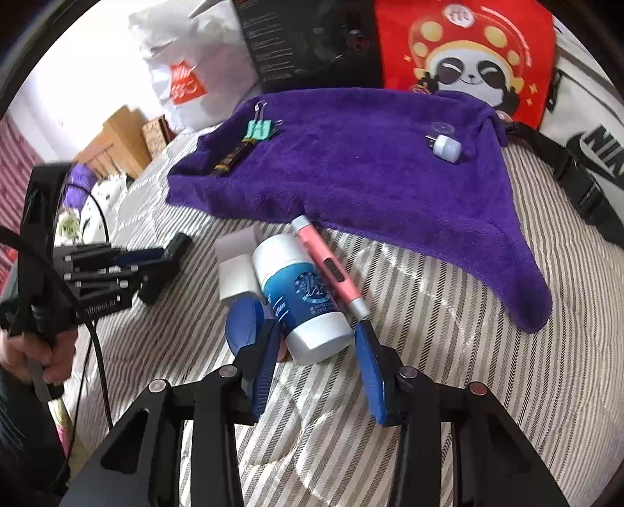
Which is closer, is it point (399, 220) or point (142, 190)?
point (399, 220)

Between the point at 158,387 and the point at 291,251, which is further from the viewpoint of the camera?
the point at 291,251

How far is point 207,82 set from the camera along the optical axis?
0.900 feet

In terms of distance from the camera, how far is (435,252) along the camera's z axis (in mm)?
147

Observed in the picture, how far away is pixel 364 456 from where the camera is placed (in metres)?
0.100

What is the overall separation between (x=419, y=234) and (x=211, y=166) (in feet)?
0.810

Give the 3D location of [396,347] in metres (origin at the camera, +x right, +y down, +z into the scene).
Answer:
(0.047, 0.049, 0.131)

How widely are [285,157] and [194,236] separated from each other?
0.129m

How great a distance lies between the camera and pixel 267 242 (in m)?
0.147

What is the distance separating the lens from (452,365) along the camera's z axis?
0.381ft

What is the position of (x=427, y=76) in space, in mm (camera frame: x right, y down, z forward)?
(138, -236, 206)

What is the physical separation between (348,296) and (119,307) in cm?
15.5

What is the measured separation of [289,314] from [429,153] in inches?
8.02

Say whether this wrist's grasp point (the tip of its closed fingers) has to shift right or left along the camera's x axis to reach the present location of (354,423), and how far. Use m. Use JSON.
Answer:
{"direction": "right", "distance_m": 0.020}

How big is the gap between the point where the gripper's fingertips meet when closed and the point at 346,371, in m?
0.030

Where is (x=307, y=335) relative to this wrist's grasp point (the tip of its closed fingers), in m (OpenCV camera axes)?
(-0.005, -0.003, -0.017)

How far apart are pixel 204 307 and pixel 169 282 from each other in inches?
2.24

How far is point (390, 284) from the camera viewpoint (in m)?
0.151

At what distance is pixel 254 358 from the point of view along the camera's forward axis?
0.276 ft

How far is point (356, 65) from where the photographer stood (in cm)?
24.7

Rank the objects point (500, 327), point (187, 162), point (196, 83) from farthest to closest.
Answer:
point (196, 83) > point (187, 162) > point (500, 327)

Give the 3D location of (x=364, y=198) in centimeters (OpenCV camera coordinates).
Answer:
(2.9, -4.1, 14.2)

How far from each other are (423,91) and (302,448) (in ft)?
1.247

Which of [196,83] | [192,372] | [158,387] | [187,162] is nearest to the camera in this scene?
[158,387]

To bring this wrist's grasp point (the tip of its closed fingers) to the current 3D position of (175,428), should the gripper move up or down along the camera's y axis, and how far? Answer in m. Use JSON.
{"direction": "down", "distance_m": 0.018}

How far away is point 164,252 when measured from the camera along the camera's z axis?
0.660 feet

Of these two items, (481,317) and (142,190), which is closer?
(481,317)
